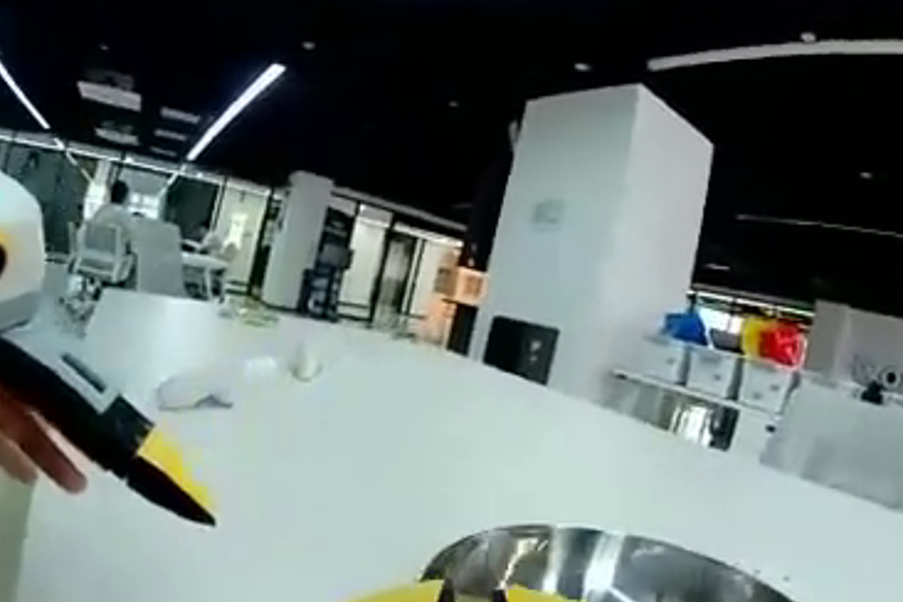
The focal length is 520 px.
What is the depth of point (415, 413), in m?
0.851
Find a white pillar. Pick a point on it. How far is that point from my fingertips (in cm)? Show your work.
Where the fingertips would meet: pixel (516, 548), depth ~ 12.8 cm
White pillar: pixel (605, 198), depth ~ 299.5 cm
Ahead = object depth - fingertip depth = 299.5 - 12.8 = 286.7 cm
Right of the fingertips ~ 79.0 cm
Down from the fingertips ~ -88.5 cm
Total distance = sqrt(ahead**2 + right**2 + down**2) = sqrt(286.7**2 + 79.0**2 + (-88.5)**2) = 310.3 cm
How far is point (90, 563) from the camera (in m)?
0.236
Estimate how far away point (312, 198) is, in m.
5.946
